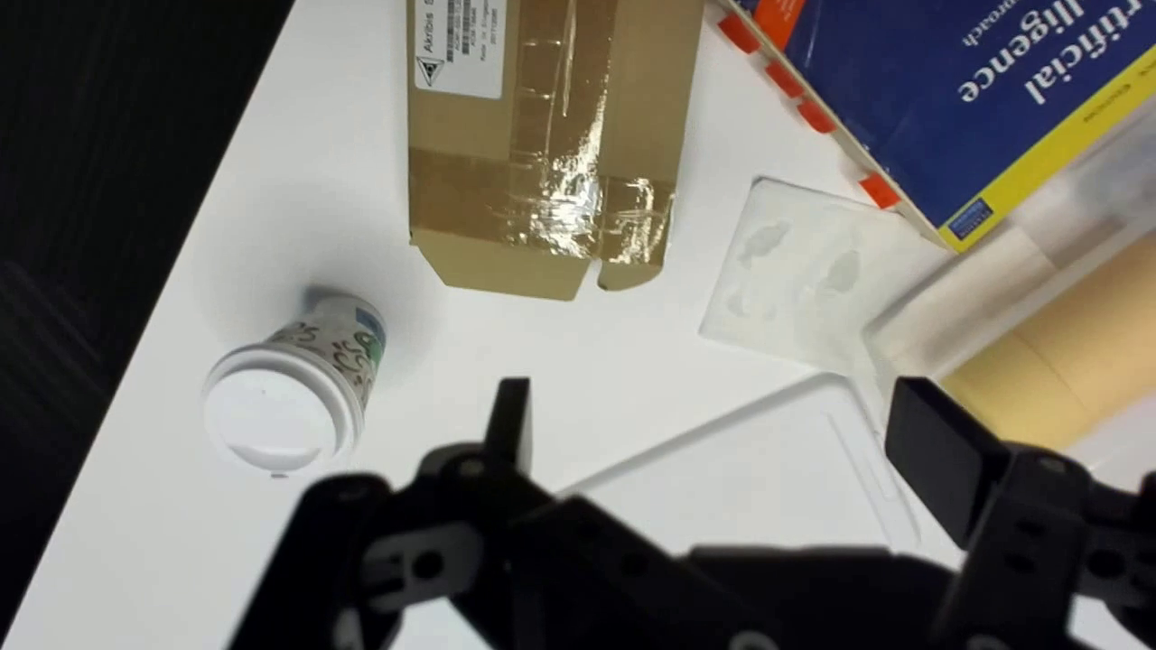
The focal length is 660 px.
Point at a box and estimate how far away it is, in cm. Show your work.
Pixel: (551, 135)
Opposite edges: (407, 150), (681, 150)
Span in pixels = 681 − 407 = 274 px
Physical span ≈ 16.3 cm
Distance from the camera = focal length × physical span / span in pixels = 660 × 16.3 / 274 = 39.3 cm
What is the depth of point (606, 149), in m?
0.38
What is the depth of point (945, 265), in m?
0.48
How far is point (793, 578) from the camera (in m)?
0.09
